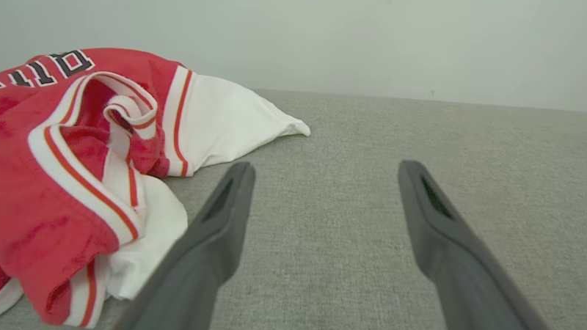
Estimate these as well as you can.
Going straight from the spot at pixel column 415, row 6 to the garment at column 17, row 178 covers 58.2 centimetres.
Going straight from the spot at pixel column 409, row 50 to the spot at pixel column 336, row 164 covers 43.3 centimetres.
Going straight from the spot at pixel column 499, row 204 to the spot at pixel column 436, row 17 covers 44.4 centimetres.
